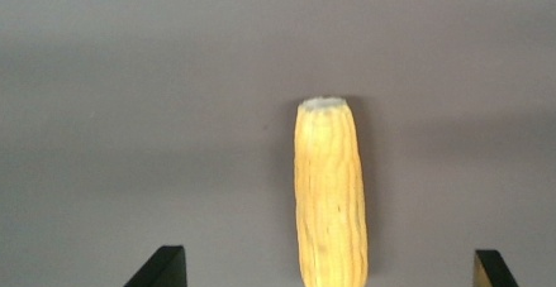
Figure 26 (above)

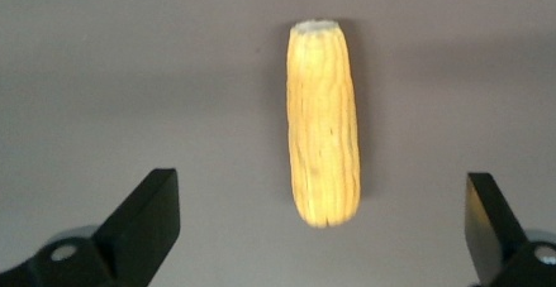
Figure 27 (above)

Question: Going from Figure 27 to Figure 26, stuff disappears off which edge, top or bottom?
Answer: Bottom

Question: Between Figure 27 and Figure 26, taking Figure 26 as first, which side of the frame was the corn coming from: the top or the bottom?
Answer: The bottom

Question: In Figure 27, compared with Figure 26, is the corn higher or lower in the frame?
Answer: Higher

